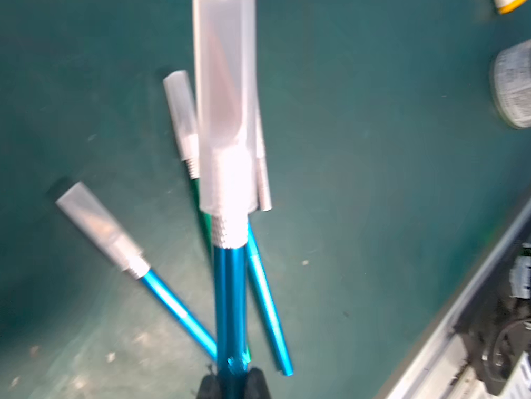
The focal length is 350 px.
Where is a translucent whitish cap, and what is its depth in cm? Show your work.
Pixel: (79, 205)
Edge pixels: (67, 191), (146, 273)
Size in pixels = √((146 - 67)² + (273 - 191)²) = 114 px
True size ≈ 4.8 cm
Depth = focal length × true size / size in pixels = 350 × 4.8 / 114 = 14.7 cm
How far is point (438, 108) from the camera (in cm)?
27.8
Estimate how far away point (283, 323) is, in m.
0.198
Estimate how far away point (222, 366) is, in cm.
8.7
